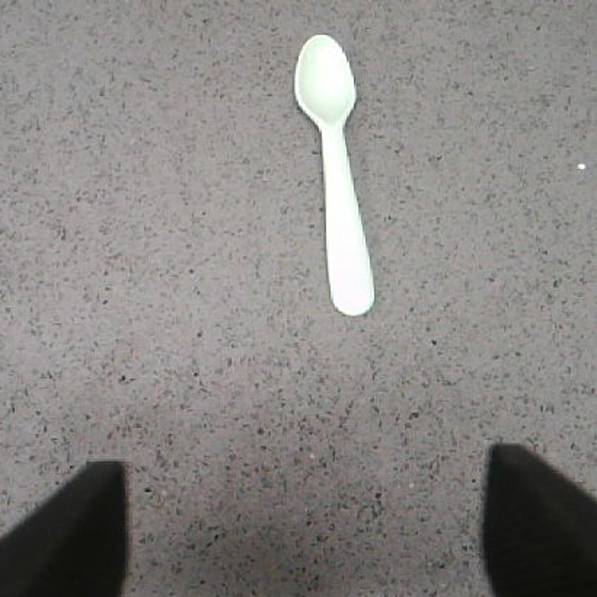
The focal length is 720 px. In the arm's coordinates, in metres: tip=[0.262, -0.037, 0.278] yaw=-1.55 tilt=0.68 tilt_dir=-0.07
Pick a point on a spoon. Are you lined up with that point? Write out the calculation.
Spoon: pixel (323, 83)
Going straight down, the gripper lands at: (258, 525)
Gap right in the picture ≈ 0.030 m
Gap up in the picture ≈ 0.225 m
Picture right, in the arm's axes = (cos(yaw), sin(yaw)) = (cos(-1.55), sin(-1.55)) = (0.021, -1.000)
Picture up, in the arm's axes = (-sin(yaw), cos(yaw)) = (1.000, 0.021)
Move = gap right × picture right + gap up × picture up = 0.030 × (0.021, -1.000) + 0.225 × (1.000, 0.021) = (0.226, -0.025) m
Target = tip + move = (0.262, -0.037) + (0.226, -0.025) = (0.488, -0.062) m
Distance to move = √(0.226² + (-0.025)²) = 0.227 m
Lined up (within 0.02 m)? 0.227 ≥ 0.02, so no
